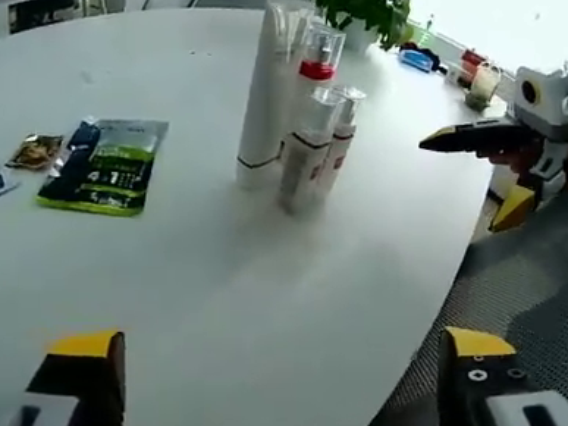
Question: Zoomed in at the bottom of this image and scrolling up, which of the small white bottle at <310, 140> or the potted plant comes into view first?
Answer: the small white bottle

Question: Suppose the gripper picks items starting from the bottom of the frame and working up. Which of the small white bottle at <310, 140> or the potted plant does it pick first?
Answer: the small white bottle

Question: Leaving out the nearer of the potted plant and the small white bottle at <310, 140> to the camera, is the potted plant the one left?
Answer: yes

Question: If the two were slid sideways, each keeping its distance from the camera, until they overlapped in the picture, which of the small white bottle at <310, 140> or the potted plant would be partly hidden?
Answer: the potted plant

